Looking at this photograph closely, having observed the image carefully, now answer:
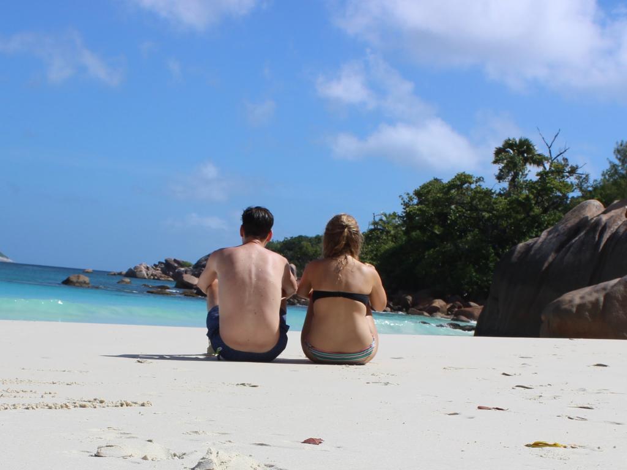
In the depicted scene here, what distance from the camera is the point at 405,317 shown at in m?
30.1

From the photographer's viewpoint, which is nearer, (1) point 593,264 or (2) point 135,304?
(1) point 593,264

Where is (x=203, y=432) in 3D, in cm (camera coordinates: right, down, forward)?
(-42, 75, 264)

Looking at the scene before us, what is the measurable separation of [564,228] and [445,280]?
1789 centimetres

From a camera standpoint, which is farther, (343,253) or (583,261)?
(583,261)

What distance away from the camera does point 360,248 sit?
567 cm

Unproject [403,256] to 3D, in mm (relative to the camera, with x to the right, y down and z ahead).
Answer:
(5237, 1233, 40406)

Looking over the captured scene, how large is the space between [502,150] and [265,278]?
3559 centimetres

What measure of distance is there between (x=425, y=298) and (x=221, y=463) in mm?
34383

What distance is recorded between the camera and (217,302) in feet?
18.7

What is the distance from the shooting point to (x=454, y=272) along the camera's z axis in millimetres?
35000

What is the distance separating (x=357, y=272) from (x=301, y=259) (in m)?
56.4

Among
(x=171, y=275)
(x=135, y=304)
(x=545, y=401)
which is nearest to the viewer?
(x=545, y=401)

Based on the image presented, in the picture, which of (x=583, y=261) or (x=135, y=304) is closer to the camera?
(x=583, y=261)

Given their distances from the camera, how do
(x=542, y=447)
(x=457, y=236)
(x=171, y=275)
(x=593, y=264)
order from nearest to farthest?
(x=542, y=447) < (x=593, y=264) < (x=457, y=236) < (x=171, y=275)

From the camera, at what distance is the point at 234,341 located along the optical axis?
17.8ft

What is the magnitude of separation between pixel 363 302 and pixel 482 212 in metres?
31.1

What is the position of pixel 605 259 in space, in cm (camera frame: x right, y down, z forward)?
(695, 58, 1645)

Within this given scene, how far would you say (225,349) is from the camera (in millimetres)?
5469

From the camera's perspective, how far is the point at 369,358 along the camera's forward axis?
5531mm

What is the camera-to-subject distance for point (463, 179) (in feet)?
118

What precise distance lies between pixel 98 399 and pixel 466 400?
1921 mm

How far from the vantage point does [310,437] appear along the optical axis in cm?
265
